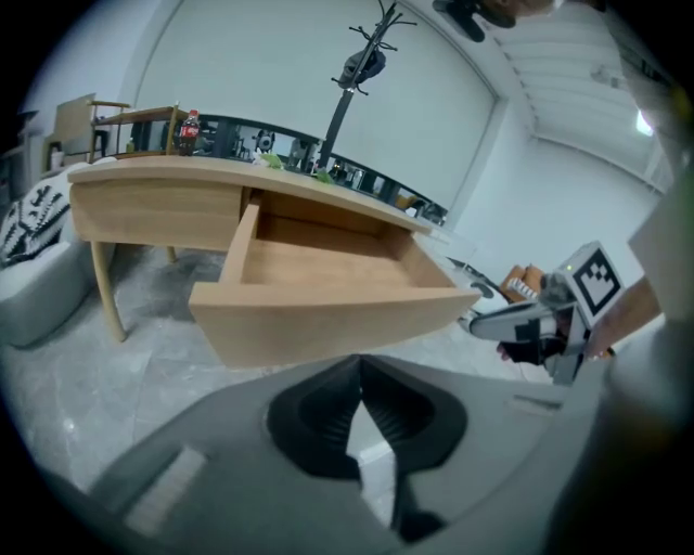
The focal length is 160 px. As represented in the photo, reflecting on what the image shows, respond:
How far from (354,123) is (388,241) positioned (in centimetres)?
130.2

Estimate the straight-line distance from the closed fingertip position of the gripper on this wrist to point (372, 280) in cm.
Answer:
19.4

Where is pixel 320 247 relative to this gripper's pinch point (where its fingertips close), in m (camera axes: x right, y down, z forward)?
(-0.077, -0.102, 0.199)

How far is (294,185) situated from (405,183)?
5.469 feet

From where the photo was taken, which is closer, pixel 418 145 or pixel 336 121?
pixel 336 121

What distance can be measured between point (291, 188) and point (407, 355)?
0.668 meters

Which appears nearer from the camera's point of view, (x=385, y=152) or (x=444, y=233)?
(x=444, y=233)

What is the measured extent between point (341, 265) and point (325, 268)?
0.111 ft

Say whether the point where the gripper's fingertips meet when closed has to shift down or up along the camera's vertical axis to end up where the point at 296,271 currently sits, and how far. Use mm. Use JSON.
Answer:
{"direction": "up", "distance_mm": 55}

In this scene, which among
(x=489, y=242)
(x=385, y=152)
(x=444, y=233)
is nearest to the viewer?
(x=444, y=233)

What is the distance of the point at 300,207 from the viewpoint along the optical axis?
33.0 cm

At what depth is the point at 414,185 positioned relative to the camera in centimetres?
158.3

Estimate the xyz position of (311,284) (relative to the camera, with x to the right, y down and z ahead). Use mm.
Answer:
(-65, 18, 232)

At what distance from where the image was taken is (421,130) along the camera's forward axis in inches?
48.57

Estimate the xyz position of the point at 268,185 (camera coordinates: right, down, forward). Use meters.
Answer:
(-0.115, -0.114, 0.185)

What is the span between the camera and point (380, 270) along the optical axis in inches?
13.15

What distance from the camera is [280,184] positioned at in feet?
0.623

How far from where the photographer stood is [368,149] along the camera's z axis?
4.018 ft

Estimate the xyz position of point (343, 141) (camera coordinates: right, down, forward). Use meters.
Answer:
(-0.107, -1.078, 1.128)

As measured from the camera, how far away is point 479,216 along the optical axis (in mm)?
1932

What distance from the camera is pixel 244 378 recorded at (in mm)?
330

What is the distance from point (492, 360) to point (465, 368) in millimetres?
300

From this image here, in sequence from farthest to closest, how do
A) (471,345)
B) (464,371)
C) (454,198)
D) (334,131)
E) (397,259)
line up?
(454,198)
(471,345)
(334,131)
(464,371)
(397,259)

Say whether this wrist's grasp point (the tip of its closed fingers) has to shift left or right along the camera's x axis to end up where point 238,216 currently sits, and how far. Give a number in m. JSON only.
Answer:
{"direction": "left", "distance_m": 0.181}

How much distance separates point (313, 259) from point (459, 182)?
2.312 meters

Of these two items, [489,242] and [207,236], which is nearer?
[207,236]

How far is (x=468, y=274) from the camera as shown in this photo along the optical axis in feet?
7.560
